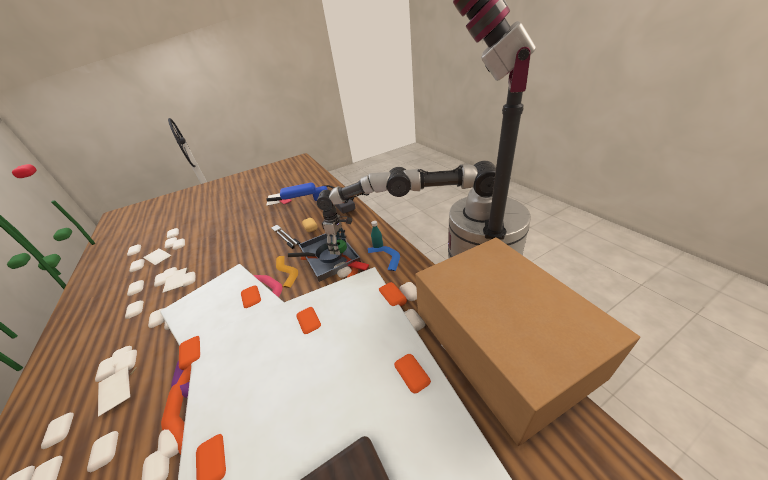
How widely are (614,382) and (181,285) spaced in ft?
7.57

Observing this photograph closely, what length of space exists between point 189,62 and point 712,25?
13.616 ft

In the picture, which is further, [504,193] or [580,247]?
[580,247]

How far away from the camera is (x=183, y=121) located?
312.0 centimetres

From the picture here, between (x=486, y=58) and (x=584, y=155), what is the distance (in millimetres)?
2379

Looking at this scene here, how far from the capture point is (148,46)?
2.72m

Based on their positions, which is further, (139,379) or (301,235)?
(301,235)

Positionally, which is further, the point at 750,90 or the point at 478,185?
the point at 750,90

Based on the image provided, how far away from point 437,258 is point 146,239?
208.6 centimetres

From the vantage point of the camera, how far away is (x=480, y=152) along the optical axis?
3.63 m

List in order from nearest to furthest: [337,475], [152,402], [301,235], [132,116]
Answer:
[337,475], [152,402], [301,235], [132,116]

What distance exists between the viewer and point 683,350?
1627mm

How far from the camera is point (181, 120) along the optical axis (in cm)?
310.7

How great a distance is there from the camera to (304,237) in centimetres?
162.1

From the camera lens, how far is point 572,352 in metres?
0.70

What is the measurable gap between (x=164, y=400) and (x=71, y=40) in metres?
3.37

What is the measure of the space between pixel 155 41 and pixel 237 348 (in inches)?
129.16

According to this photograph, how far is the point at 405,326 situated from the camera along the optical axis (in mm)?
1050

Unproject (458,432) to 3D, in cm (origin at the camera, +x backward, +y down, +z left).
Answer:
(-76.8, 51.9, -20.1)

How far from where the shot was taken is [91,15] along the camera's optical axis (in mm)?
2461

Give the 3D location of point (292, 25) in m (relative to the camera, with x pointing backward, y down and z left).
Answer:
(-3.190, -2.402, 1.024)

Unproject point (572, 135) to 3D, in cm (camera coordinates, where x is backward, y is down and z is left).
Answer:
(-259.1, -95.0, -171.4)

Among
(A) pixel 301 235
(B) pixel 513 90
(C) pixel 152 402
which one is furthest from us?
(A) pixel 301 235
